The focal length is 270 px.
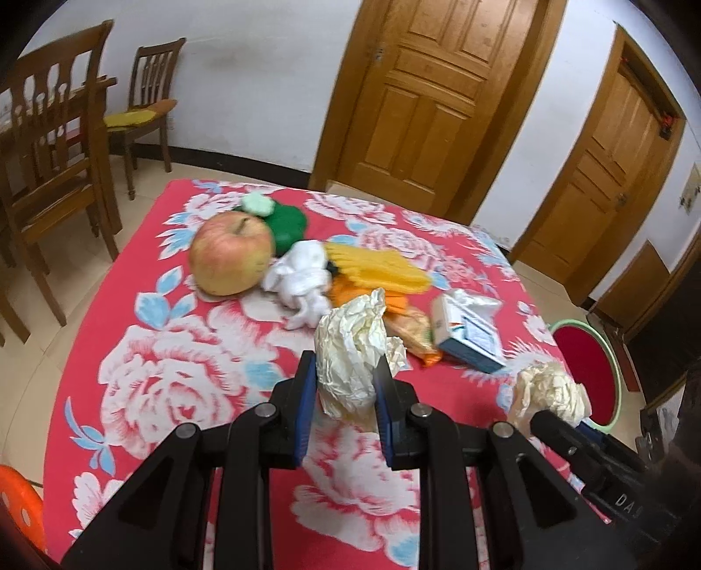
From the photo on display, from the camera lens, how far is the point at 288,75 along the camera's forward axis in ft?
3.470

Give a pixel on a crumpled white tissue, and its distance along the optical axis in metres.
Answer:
(302, 280), 0.207 metres

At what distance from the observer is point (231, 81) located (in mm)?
1083

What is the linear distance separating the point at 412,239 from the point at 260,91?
139.3 centimetres

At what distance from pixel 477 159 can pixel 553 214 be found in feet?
2.403

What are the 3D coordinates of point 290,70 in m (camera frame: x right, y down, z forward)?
(-0.294, -1.142, 1.035)

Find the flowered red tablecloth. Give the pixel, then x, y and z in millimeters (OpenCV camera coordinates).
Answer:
(175,372), at (-127, 61, 164)

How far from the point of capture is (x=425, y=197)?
5.357ft

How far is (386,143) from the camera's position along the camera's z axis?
1484mm

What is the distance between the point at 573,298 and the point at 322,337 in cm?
243.4

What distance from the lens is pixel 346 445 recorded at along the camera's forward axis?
16.5 centimetres

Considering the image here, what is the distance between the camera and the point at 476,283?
0.340 m

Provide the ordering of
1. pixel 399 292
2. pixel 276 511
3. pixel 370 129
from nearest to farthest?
1. pixel 276 511
2. pixel 399 292
3. pixel 370 129

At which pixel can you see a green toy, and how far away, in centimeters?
(287, 221), 28.2 centimeters

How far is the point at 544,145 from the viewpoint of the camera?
101.4 centimetres

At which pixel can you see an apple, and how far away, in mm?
(230, 254), 184 mm

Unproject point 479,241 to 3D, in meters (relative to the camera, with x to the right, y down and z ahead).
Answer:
(0.239, -0.087, 0.441)

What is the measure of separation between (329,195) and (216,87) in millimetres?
1454

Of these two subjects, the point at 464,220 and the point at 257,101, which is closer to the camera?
the point at 257,101

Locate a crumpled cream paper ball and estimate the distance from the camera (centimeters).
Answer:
(351,355), 9.8 centimeters

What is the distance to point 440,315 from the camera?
0.220 meters

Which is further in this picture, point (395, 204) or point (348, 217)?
point (395, 204)
